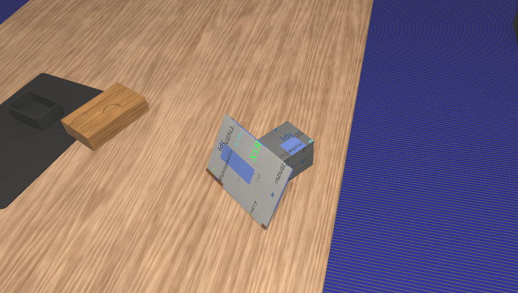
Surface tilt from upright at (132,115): 0°
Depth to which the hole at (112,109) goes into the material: 0.3 centimetres
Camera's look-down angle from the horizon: 46°
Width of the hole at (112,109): 3.2 centimetres
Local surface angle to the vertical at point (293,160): 0°
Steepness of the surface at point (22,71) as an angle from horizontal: 0°
